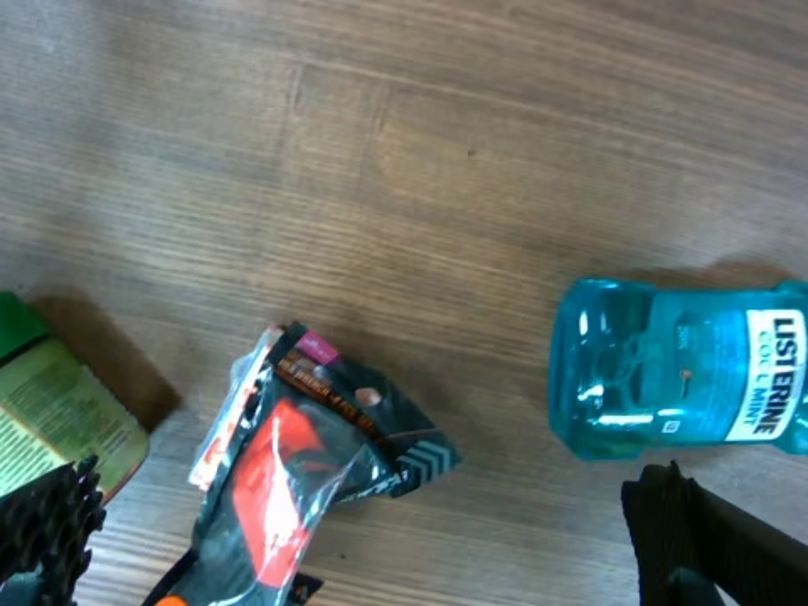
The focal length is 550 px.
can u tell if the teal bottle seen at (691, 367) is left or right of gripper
right

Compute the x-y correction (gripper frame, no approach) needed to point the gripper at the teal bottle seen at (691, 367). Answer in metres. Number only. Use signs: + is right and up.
[0.134, -0.047]

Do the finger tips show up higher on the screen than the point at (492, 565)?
yes

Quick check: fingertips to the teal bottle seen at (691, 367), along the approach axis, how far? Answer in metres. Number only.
0.115

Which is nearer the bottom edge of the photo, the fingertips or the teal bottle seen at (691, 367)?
the fingertips

